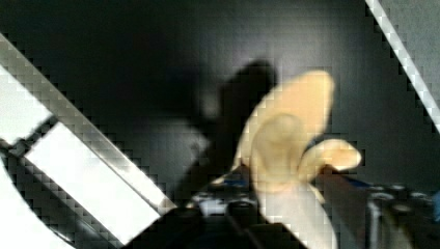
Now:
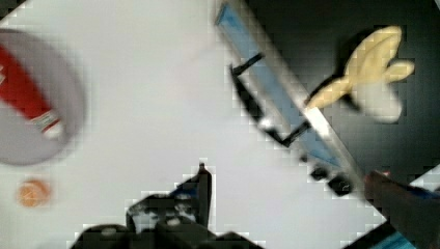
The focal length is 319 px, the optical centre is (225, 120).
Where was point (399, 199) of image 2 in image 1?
on the gripper
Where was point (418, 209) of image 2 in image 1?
on the gripper
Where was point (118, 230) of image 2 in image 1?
on the gripper
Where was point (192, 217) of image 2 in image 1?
on the gripper
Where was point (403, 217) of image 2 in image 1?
on the gripper
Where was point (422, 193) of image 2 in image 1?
on the gripper
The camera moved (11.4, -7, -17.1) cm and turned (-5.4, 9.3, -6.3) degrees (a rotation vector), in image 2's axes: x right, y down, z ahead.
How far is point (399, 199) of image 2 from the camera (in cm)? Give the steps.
Match in image 1: it moves with the camera, so can't triangulate
Estimated depth ≈ 13.8 cm
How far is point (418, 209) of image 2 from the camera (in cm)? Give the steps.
Match in image 1: it moves with the camera, so can't triangulate
Estimated depth ≈ 12.5 cm
